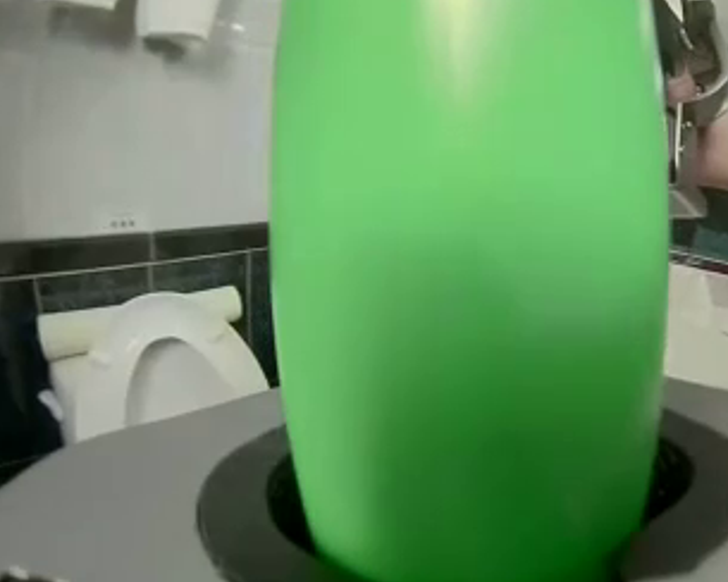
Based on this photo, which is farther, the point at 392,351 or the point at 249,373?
the point at 249,373

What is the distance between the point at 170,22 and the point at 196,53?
0.146 meters

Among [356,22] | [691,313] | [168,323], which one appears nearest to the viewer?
[356,22]

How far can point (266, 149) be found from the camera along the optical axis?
2.730 feet

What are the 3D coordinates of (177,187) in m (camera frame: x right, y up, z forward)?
(-0.401, 0.195, 0.742)

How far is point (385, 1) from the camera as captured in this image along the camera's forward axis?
3.8 cm

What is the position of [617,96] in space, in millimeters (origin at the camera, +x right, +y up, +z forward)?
(34, 26, 36)

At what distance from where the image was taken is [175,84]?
2.101 feet

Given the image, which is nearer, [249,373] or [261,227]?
[249,373]

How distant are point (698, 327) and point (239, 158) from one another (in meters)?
1.168

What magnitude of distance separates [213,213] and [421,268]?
33.99 inches

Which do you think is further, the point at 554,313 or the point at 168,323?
the point at 168,323

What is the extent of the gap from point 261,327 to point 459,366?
1.023 metres

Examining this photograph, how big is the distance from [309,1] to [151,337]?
659 mm

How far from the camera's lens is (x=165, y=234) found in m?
0.766

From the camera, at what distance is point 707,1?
7.8 cm

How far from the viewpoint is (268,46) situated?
0.715m

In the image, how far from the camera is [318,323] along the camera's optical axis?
57 millimetres

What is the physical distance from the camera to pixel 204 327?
0.662 metres

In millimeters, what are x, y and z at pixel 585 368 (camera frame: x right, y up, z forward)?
(30, -13, 46)

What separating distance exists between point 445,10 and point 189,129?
32.22 inches

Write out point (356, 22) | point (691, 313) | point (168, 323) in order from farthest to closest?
point (691, 313)
point (168, 323)
point (356, 22)

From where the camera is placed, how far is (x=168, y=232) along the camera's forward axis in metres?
0.767
